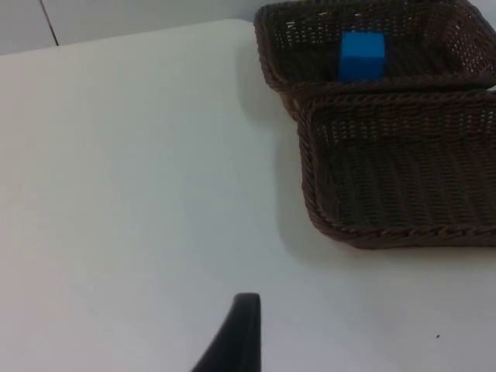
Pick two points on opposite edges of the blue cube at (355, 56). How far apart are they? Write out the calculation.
Real size: about 5.0 cm
Endpoints: (340, 56), (383, 58)
Size in pixels = sqrt((383 - 340)^2 + (58 - 56)^2) = 43 px
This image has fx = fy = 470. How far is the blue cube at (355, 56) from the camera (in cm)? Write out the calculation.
Depth = focal length * real size / size in pixels = 470 * 5.0 / 43 = 54.7 cm
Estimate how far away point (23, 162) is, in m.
0.553
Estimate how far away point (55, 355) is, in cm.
40.5
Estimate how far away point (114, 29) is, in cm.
71.0
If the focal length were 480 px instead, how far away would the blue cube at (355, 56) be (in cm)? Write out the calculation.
Depth = focal length * real size / size in pixels = 480 * 5.0 / 43 = 55.8 cm
